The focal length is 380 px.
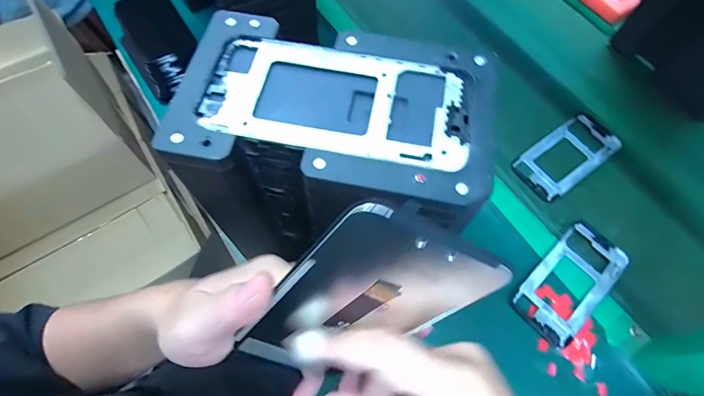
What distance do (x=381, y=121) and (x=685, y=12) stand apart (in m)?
0.604

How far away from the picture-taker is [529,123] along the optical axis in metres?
0.560

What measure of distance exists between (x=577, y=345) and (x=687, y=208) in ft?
1.068

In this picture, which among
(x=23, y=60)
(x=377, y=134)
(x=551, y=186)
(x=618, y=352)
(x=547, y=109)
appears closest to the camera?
(x=377, y=134)

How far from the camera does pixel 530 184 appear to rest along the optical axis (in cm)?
52.4

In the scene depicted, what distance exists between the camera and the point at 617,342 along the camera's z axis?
42.8 cm

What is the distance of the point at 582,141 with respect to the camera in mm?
552

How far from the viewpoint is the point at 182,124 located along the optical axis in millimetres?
214

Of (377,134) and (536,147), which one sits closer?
(377,134)

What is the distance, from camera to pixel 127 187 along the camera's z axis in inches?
30.74

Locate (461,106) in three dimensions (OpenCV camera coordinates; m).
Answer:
(0.067, -0.055, 0.231)

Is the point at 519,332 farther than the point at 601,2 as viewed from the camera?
No

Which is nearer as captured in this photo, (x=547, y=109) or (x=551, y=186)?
(x=551, y=186)

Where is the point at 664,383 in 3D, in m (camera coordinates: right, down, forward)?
(0.316, 0.187, 0.383)

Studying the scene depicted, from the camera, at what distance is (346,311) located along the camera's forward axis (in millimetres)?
188

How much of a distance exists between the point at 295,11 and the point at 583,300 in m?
0.493

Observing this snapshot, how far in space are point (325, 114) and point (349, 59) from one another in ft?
0.137

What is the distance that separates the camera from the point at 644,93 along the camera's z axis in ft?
2.003

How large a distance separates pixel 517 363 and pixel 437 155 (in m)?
0.323

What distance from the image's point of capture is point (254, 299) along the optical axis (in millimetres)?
172

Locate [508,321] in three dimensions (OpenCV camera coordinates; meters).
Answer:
(0.179, 0.140, 0.433)

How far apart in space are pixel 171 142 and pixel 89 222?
2.369 feet

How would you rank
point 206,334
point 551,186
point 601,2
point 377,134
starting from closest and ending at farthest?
point 206,334, point 377,134, point 551,186, point 601,2
